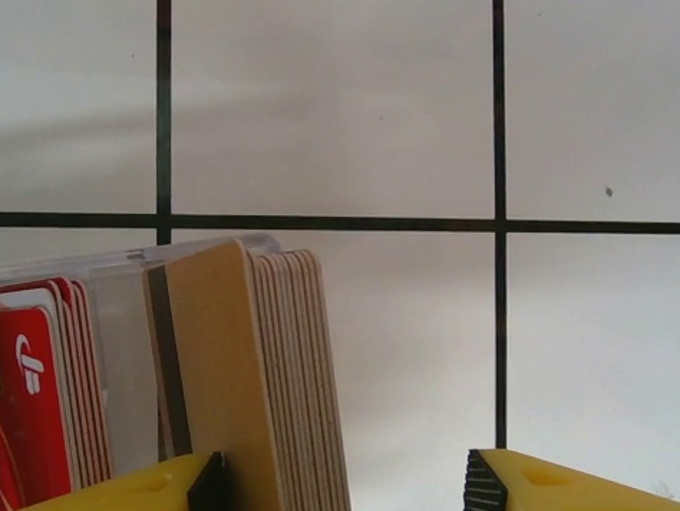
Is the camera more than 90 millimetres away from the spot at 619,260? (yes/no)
Yes
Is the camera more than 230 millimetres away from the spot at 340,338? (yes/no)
No
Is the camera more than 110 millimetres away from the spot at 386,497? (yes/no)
Yes
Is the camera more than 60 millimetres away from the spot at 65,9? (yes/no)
Yes
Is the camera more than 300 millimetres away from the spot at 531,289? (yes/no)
No
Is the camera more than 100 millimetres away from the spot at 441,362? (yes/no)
Yes
